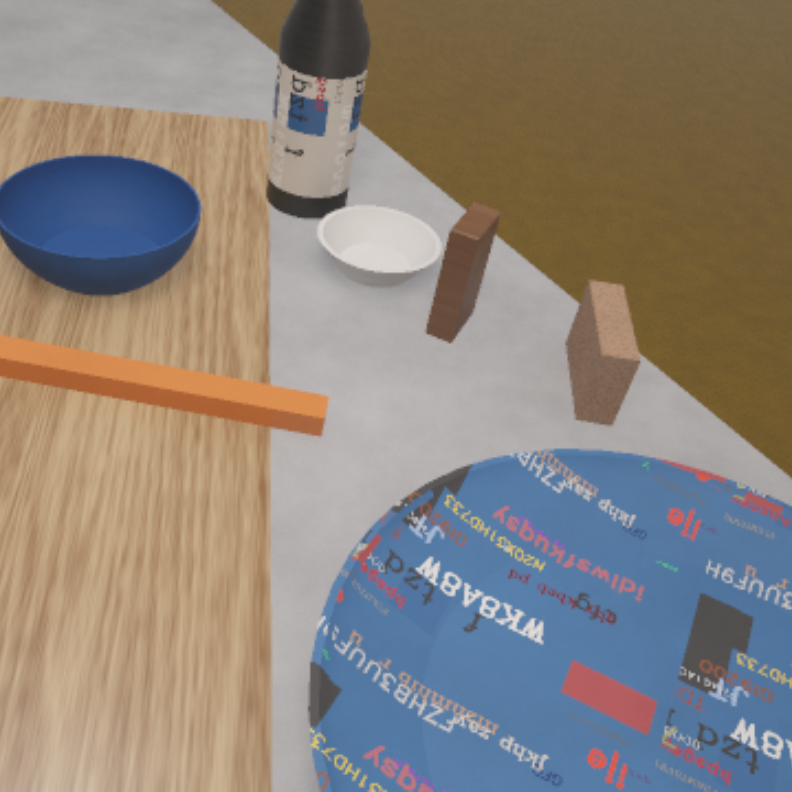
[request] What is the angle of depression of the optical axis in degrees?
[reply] 40
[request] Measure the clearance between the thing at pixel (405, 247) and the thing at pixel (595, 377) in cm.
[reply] 8
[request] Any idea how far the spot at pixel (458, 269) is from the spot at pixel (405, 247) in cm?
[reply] 9
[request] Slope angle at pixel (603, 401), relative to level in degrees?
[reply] 90
